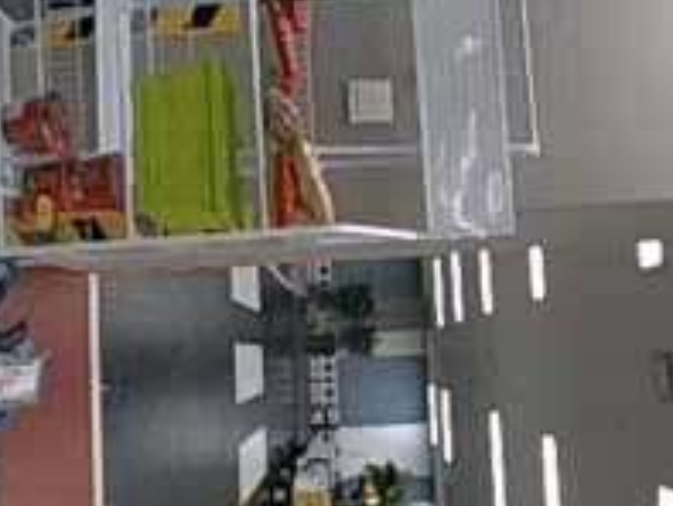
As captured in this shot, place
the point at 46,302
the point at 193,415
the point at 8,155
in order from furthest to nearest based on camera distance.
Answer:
the point at 193,415 → the point at 46,302 → the point at 8,155

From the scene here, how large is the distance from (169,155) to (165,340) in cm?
301.5

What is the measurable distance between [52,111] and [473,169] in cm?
92.5

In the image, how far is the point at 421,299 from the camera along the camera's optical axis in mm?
11074

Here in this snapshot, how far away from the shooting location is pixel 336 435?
35.382ft

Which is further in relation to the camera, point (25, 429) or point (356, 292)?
point (356, 292)

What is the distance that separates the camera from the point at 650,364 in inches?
165.50

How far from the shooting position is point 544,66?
2.20 meters

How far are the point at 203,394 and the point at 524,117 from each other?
379.5 cm

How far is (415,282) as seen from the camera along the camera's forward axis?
1113.2cm

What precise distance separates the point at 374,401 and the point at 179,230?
967.1cm

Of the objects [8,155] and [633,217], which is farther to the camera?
[633,217]

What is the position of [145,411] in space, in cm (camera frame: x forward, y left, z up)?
(380.9, 101.5, -84.2)

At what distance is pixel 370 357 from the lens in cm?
1098.4

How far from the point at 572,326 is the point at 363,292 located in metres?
5.59

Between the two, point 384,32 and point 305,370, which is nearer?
point 384,32

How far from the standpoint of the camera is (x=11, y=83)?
7.260 ft

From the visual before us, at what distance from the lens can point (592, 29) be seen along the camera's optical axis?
87.04 inches

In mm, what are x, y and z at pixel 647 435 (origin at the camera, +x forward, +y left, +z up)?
(4329, -1757, -1046)

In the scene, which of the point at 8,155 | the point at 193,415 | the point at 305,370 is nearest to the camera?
the point at 8,155

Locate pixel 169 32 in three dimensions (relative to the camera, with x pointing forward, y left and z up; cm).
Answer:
(219.7, 50.1, 65.5)

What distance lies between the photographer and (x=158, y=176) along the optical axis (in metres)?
1.50

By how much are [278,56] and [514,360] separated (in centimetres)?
672.5
